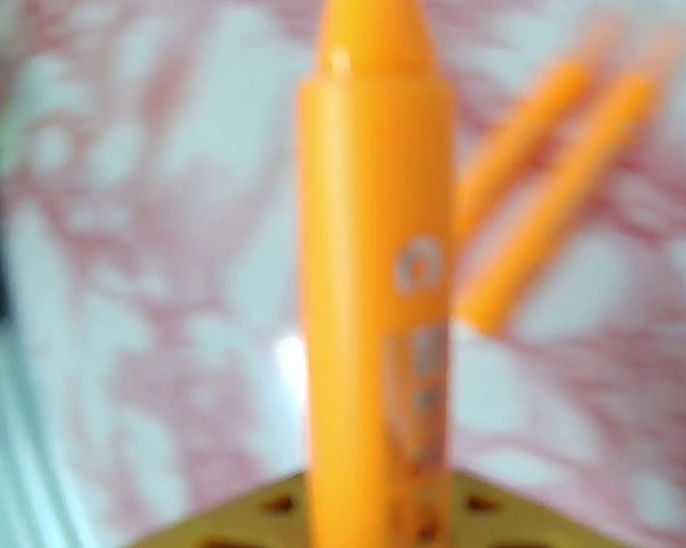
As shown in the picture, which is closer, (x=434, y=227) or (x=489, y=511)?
(x=434, y=227)

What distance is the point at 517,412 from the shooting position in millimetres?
186

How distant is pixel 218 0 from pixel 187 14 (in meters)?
0.02

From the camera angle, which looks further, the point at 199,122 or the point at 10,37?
the point at 10,37

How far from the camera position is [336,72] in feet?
0.19

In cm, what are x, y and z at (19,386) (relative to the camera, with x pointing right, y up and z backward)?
(-15.8, -5.9, -28.4)

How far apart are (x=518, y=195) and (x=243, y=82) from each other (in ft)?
0.41

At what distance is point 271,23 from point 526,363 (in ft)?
0.56

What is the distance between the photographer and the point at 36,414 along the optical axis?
0.904 ft

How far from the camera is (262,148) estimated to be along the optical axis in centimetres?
24.5

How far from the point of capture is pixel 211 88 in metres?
0.26

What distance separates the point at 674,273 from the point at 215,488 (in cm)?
17.1

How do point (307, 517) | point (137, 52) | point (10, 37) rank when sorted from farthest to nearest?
point (10, 37) > point (137, 52) > point (307, 517)

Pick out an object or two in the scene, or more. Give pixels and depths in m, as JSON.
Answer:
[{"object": "orange marker", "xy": [372, 184], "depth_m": 0.058}]

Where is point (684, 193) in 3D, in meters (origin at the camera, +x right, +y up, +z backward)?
(0.102, 0.022, -0.175)

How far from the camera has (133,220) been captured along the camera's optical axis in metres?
0.27

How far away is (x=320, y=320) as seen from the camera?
0.202 feet

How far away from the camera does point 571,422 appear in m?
0.18
